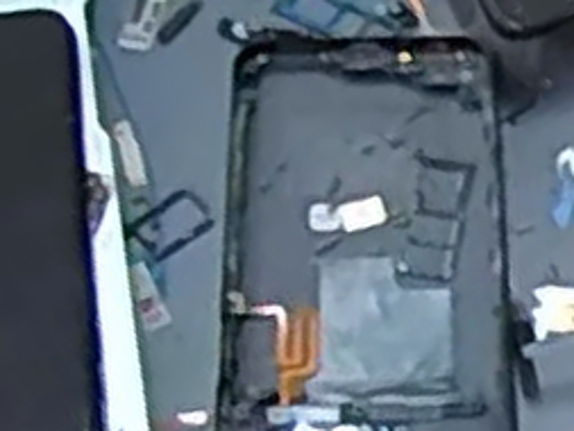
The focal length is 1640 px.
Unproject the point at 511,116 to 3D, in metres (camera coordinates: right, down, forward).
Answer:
(0.066, -0.029, 0.479)

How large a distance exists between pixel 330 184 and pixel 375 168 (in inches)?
0.54

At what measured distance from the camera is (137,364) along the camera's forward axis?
43.5 cm

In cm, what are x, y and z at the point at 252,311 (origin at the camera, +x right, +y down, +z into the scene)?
(-0.9, 2.6, 44.1)

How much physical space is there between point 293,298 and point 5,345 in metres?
0.076

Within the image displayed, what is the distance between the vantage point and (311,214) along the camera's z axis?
1.501 feet

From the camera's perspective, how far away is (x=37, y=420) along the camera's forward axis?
41.0cm

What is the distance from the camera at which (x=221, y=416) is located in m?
0.426

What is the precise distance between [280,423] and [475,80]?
0.118 metres

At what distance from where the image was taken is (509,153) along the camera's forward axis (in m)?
0.468

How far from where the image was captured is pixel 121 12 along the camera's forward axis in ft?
1.681

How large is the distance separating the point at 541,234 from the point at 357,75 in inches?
2.87

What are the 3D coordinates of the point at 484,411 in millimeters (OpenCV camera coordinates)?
(51, 51, 420)

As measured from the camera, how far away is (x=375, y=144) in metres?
0.468

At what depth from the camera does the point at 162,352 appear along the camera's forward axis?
17.42 inches

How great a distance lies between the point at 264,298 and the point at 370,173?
4.9 cm

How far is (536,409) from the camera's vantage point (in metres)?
0.429
